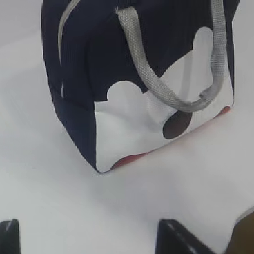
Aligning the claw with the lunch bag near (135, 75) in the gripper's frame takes 5 centimetres right and 2 centimetres up.
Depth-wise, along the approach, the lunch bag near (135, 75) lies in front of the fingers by 25 centimetres.
